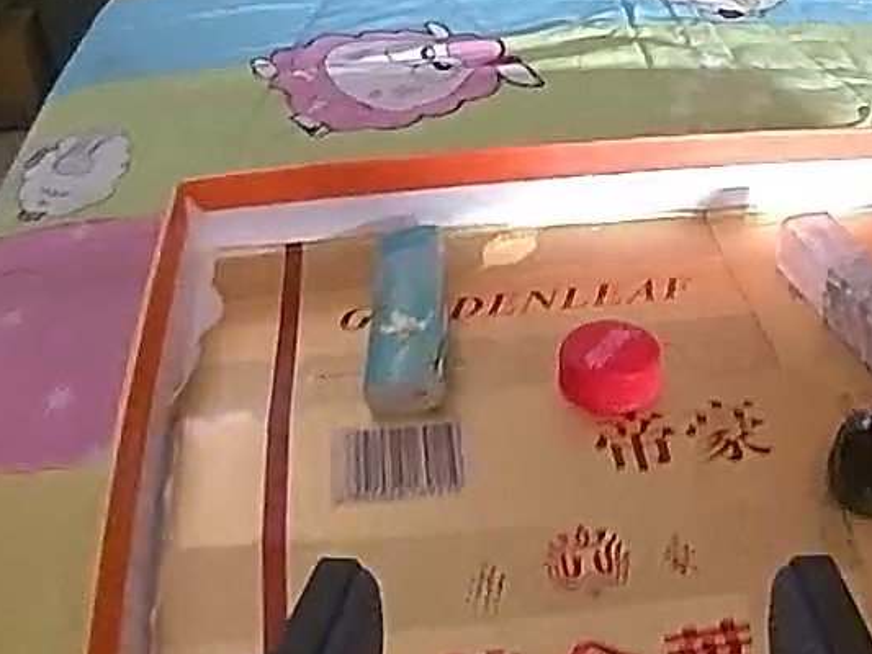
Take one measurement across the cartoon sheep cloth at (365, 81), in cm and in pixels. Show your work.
Physical size ≈ 11.5 cm
Endpoints: (278, 92), (523, 63)
Apparent size = sqrt((523 - 278)^2 + (92 - 63)^2) = 247 px
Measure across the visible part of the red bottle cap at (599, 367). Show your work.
Physical size ≈ 2.8 cm
Endpoints: (558, 367), (660, 367)
Apparent size = 660 - 558 = 102 px
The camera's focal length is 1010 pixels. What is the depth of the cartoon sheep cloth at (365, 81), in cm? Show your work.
Distance = focal length * physical size / apparent size = 1010 * 11.5 / 247 = 47.0 cm
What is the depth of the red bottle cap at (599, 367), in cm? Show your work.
Distance = focal length * physical size / apparent size = 1010 * 2.8 / 102 = 27.7 cm
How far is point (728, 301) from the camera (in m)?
0.326
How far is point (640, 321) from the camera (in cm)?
31.8
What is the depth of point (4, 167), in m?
1.549
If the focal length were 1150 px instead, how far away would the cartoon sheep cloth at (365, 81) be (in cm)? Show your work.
Distance = focal length * physical size / apparent size = 1150 * 11.5 / 247 = 53.5 cm
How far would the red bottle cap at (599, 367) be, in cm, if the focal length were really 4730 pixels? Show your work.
Distance = focal length * physical size / apparent size = 4730 * 2.8 / 102 = 129.8 cm
